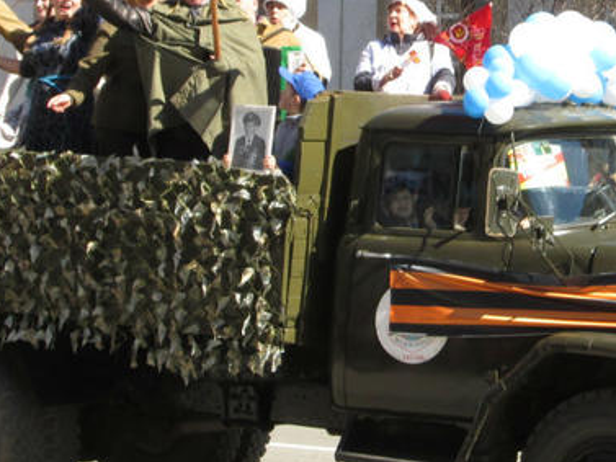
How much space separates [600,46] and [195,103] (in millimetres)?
1958

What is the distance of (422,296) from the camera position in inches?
304

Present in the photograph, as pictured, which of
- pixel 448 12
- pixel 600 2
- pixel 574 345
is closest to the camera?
pixel 574 345

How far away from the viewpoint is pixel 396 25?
33.0 ft

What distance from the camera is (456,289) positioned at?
7.66m

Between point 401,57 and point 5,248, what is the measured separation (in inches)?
104

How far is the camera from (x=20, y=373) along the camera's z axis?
8.77 m

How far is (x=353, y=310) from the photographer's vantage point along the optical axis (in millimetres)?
7891

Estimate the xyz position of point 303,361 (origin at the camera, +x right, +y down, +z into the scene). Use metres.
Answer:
(-0.02, 0.58, 8.15)

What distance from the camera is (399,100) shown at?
8.38 meters

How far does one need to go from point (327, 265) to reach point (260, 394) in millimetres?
750

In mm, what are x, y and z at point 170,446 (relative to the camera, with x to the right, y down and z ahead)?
(-718, 1132, 9675)

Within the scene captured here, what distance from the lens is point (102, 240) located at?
8.40 metres

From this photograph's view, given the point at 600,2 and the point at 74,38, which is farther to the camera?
the point at 600,2

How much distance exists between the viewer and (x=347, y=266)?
7.93m

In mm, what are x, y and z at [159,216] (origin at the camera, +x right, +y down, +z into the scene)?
(-668, -68, 8215)

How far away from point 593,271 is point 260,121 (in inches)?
69.9

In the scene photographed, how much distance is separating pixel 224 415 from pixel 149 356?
1.65 feet

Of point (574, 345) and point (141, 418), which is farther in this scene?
point (141, 418)

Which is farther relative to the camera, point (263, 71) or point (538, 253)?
point (263, 71)

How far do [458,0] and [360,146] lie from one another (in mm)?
14685

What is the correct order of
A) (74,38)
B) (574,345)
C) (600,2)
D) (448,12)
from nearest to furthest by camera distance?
(574,345), (74,38), (600,2), (448,12)

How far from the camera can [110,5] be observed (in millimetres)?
8596
